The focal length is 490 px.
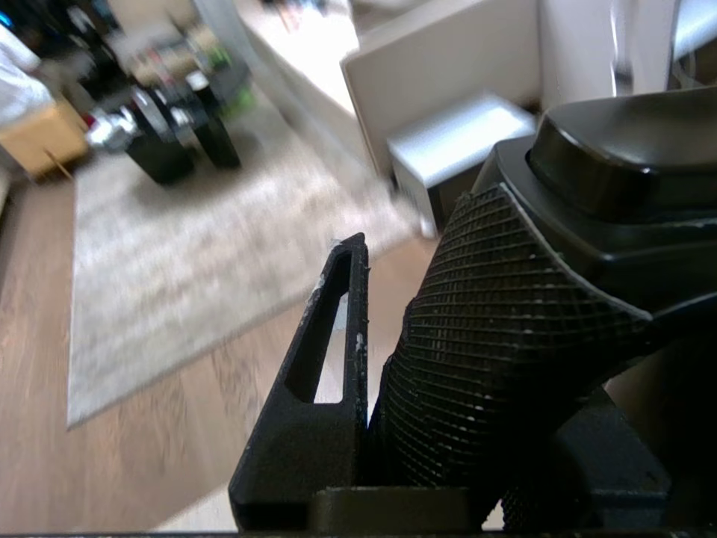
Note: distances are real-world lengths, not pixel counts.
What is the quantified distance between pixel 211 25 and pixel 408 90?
2.82 m

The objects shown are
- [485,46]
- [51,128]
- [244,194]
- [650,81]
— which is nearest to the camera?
[650,81]

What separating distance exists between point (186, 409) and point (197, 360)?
0.22m

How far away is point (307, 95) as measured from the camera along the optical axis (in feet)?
8.59

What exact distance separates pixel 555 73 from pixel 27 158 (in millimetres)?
3385

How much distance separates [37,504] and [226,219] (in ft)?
4.81

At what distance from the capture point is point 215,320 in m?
2.05

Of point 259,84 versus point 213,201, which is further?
point 259,84

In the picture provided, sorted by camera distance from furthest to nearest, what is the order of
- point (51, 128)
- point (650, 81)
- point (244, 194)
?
point (51, 128) → point (244, 194) → point (650, 81)

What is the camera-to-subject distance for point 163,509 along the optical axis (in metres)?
1.49

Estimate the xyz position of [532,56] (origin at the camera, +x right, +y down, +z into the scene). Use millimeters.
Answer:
(733, -896, 2009)

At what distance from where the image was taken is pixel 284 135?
10.025ft

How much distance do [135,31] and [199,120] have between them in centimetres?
183.8

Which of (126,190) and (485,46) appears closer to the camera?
(485,46)

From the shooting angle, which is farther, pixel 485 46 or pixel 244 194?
pixel 244 194

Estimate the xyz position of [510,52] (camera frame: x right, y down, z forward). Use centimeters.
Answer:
(62.6, -88.8, 196.2)

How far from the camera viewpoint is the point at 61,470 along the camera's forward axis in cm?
173.4

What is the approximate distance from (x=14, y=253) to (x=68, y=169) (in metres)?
0.95

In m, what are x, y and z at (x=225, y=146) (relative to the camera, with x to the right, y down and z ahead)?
(-0.773, -0.715, 2.842)

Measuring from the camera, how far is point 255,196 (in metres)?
2.65

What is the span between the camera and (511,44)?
1.94m

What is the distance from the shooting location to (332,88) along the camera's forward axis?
2156 mm

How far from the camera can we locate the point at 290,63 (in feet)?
8.47
